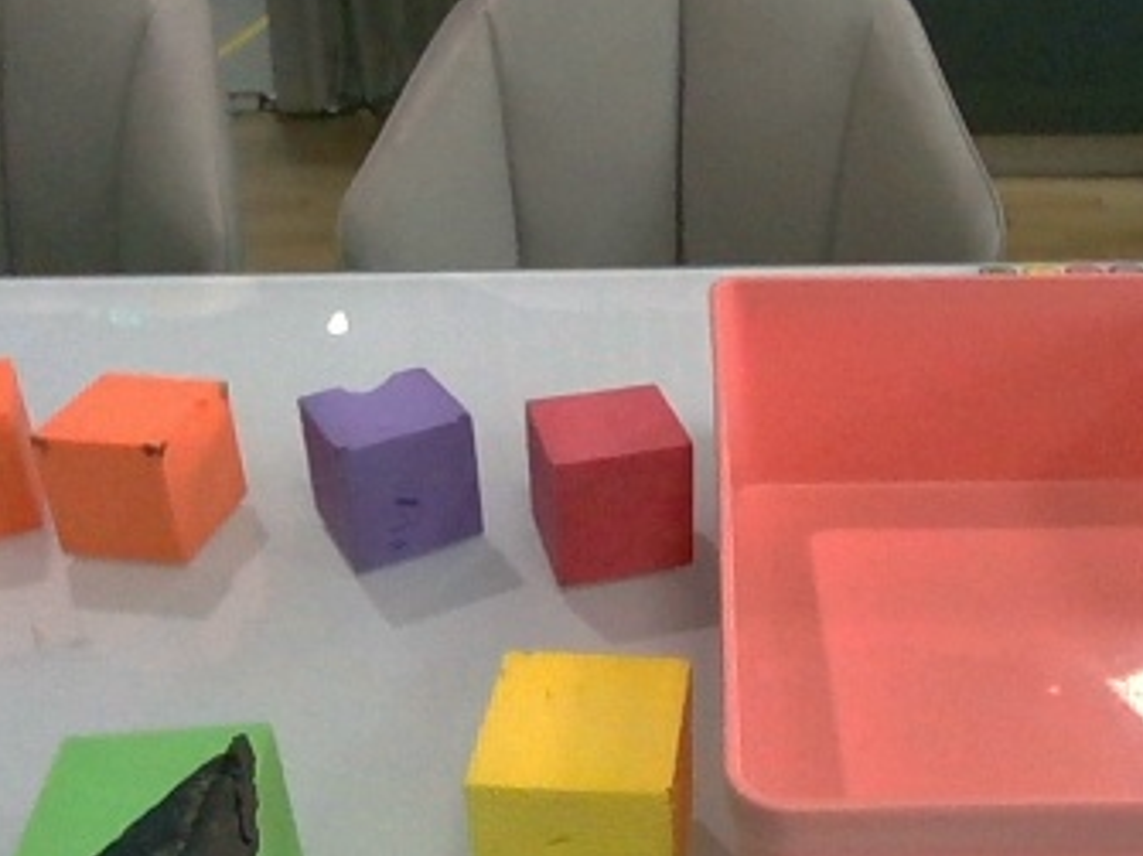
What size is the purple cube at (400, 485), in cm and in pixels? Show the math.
Real size ≈ 7.4 cm
Edges: (375, 389), (418, 554)
Size in pixels = sqrt((418 - 375)^2 + (554 - 389)^2) = 171 px
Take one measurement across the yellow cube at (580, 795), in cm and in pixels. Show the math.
Real size ≈ 6.5 cm
Edges: (465, 790), (690, 800)
Size in pixels = sqrt((690 - 465)^2 + (800 - 790)^2) = 225 px
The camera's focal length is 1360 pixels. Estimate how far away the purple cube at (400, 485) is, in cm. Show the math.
Distance = focal length * real size / size in pixels = 1360 * 7.4 / 171 = 58.9 cm
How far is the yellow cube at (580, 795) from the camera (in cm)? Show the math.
Distance = focal length * real size / size in pixels = 1360 * 6.5 / 225 = 39.3 cm
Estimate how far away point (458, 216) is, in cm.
102.3
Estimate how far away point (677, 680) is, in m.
0.422
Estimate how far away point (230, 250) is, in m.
0.997
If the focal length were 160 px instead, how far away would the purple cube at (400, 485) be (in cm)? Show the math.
Distance = focal length * real size / size in pixels = 160 * 7.4 / 171 = 6.9 cm
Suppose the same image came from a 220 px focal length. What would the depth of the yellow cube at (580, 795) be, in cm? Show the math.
Distance = focal length * real size / size in pixels = 220 * 6.5 / 225 = 6.4 cm
